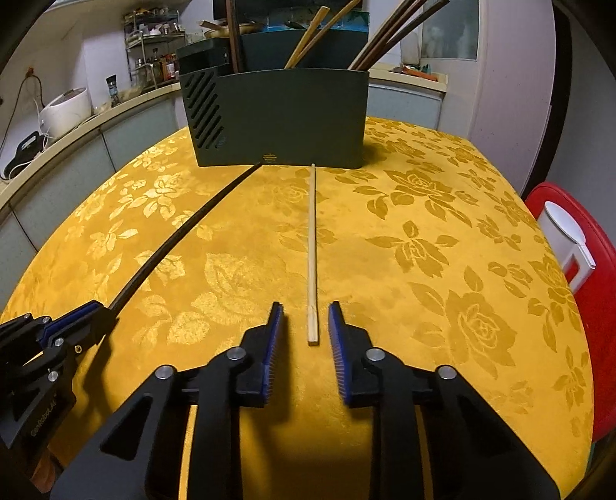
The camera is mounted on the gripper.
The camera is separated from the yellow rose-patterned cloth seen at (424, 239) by 175 millimeters.
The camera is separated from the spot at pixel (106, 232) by 190 millimeters.
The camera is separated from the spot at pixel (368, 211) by 198 millimeters.
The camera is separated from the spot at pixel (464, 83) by 483 millimeters.
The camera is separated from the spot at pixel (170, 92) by 789 millimeters.
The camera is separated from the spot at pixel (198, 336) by 121 millimeters.
